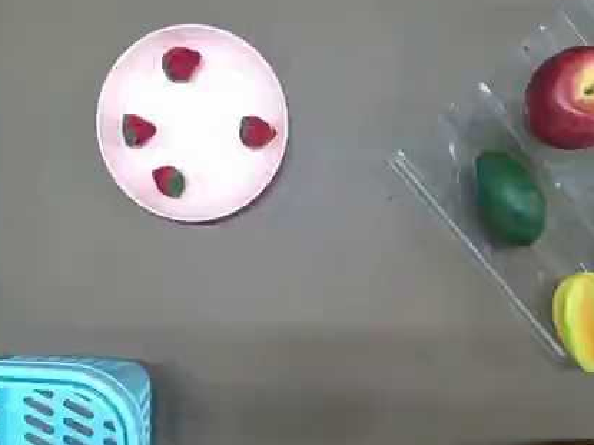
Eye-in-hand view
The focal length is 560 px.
To fit around the green fruit, the fingers should spread 61 mm.
Of the red apple and the green fruit, nearest the camera position is the red apple.
